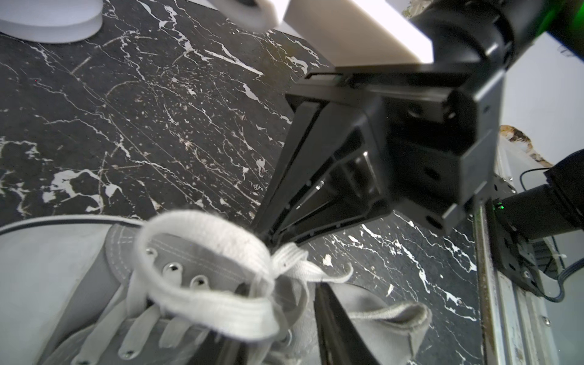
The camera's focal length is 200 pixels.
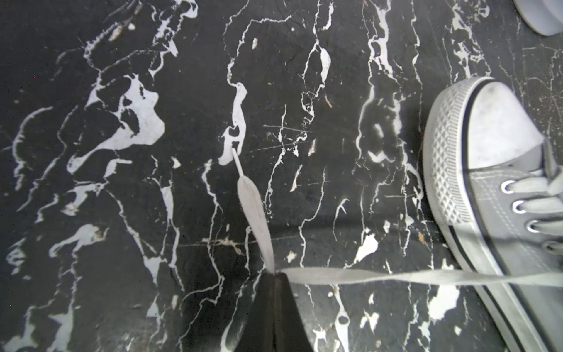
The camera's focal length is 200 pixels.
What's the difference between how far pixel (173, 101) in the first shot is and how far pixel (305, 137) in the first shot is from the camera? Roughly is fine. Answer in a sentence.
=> The depth of pixel (173, 101) in the first shot exceeds that of pixel (305, 137) in the first shot by 11 centimeters.
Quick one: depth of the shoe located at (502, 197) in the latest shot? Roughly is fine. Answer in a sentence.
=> From the lens, the shoe located at (502, 197) in the latest shot is about 12 centimeters away.
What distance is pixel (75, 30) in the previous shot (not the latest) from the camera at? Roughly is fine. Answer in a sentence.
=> The z-distance from the camera to pixel (75, 30) in the previous shot (not the latest) is 19 centimeters.
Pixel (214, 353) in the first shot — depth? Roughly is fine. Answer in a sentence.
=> The camera sees pixel (214, 353) in the first shot at a depth of 6 centimeters.
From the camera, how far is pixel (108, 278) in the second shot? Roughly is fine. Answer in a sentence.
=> The depth of pixel (108, 278) in the second shot is 10 centimeters.
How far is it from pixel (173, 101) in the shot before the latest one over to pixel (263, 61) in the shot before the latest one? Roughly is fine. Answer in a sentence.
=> The straight-line distance between pixel (173, 101) in the shot before the latest one and pixel (263, 61) in the shot before the latest one is 15 centimeters.
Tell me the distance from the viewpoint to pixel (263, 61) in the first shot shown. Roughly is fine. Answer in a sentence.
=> Along the camera's viewing axis, pixel (263, 61) in the first shot shown is 30 centimeters out.
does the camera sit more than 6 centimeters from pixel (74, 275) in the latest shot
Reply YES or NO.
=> YES
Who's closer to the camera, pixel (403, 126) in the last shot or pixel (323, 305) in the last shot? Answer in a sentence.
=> For pixel (403, 126) in the last shot versus pixel (323, 305) in the last shot, closer to the camera is pixel (323, 305) in the last shot.
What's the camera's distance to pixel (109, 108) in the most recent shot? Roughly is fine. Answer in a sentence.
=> The camera depth at pixel (109, 108) in the most recent shot is 11 centimeters.
